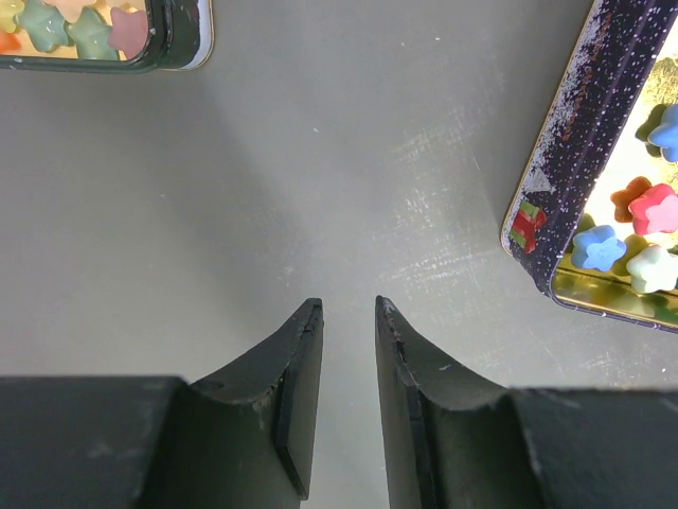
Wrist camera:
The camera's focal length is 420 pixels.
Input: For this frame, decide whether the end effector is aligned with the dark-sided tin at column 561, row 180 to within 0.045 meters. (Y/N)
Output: N
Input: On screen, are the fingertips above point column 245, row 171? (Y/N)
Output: N.
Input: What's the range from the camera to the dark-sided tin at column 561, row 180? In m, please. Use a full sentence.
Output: From the look of it, the dark-sided tin at column 561, row 180 is 0.161 meters from the camera.
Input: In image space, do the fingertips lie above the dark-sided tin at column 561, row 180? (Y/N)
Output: N.
